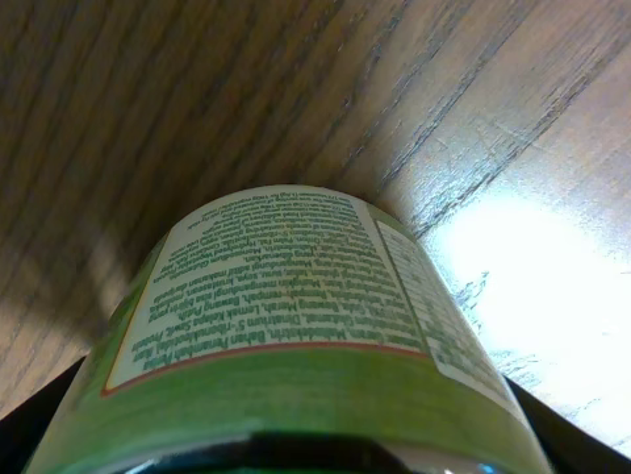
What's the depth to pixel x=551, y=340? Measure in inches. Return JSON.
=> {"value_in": 4}
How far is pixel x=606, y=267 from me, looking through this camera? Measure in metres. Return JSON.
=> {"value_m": 0.10}
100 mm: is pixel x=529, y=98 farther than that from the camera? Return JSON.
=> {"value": false}
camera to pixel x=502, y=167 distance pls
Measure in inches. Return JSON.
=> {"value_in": 3}
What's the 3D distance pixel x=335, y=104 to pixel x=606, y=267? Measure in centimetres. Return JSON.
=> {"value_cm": 7}
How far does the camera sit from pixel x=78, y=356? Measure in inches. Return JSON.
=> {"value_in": 4}
